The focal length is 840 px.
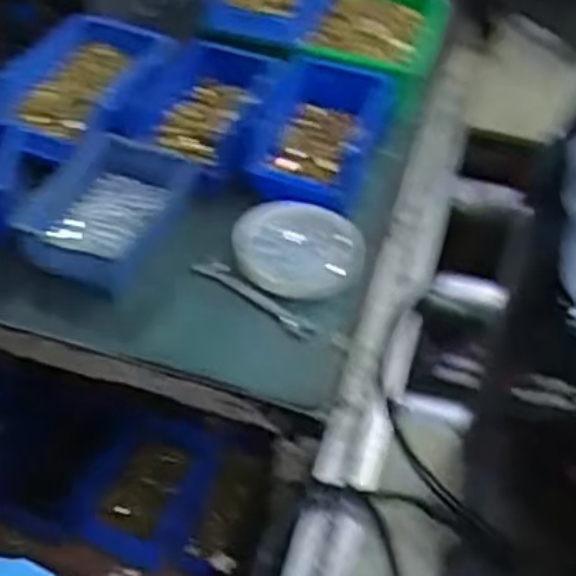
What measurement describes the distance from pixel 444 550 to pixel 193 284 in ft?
1.023

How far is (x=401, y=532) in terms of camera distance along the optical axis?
1.935 feet

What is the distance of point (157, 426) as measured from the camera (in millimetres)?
1023

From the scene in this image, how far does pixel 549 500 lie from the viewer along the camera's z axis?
1.785 feet

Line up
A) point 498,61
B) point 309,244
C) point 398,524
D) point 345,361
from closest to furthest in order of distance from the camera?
point 398,524 → point 345,361 → point 309,244 → point 498,61

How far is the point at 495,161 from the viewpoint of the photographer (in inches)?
37.03

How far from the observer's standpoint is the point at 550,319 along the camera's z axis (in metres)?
0.504

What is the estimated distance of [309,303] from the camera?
73.7cm

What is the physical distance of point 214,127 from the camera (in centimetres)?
85.2

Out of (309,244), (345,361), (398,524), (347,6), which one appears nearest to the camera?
(398,524)

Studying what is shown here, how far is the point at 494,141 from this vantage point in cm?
93.8

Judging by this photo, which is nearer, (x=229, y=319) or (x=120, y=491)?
(x=229, y=319)

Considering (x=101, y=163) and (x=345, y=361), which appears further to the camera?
(x=101, y=163)

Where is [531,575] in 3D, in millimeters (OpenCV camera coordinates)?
(153, 180, 535)

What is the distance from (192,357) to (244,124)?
0.270 m

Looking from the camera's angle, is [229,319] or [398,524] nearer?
[398,524]

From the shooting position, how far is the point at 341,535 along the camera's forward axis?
605mm

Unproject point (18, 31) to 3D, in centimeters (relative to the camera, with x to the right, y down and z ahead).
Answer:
(-30.4, -29.0, 94.0)

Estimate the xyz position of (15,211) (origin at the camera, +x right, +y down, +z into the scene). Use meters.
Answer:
(-0.224, -0.063, 0.695)

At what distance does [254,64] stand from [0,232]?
0.333 meters

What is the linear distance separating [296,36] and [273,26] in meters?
0.029

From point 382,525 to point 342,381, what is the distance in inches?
4.90

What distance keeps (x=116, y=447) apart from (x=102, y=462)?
23 mm
